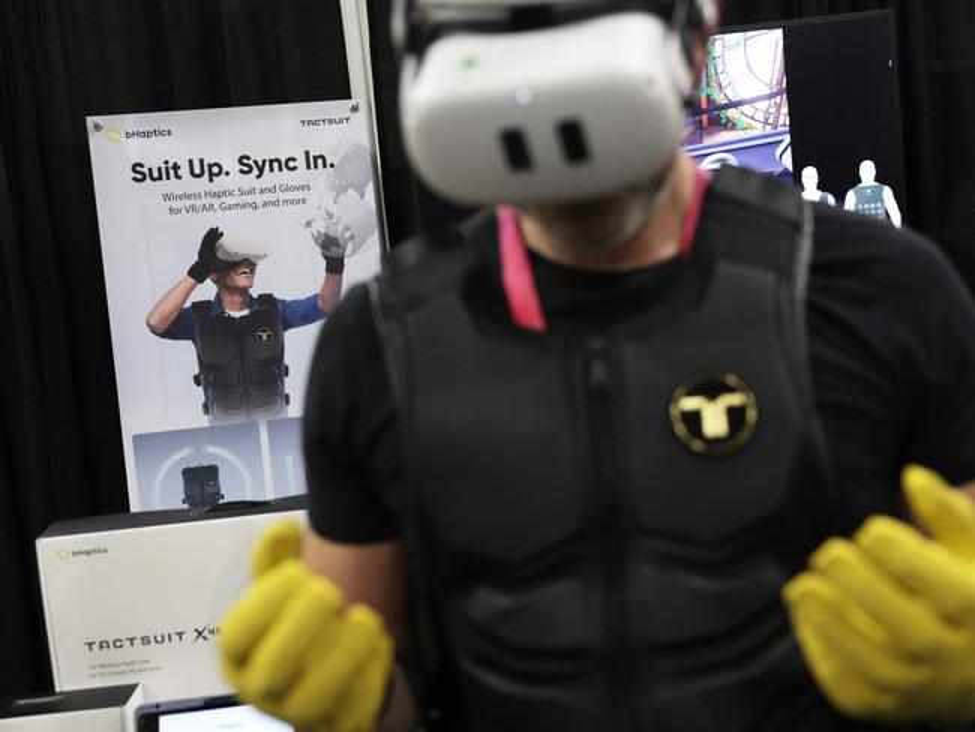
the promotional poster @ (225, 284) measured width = 0.46 meters.
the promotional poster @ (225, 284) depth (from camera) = 3.85 meters.
